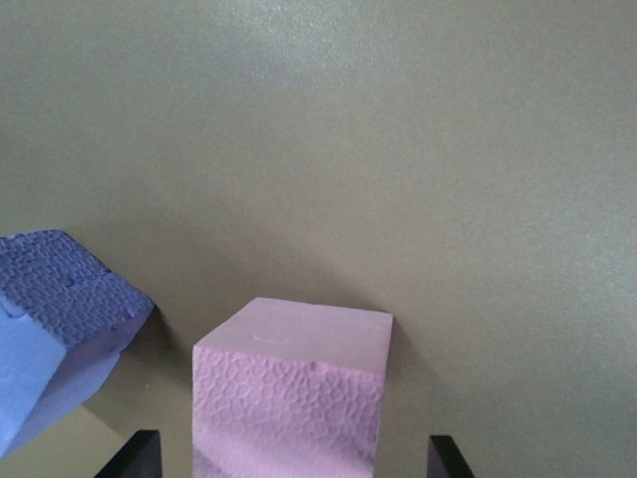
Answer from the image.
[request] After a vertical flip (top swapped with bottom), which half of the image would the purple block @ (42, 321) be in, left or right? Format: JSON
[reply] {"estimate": "left"}
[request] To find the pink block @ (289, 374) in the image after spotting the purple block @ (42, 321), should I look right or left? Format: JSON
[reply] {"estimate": "right"}
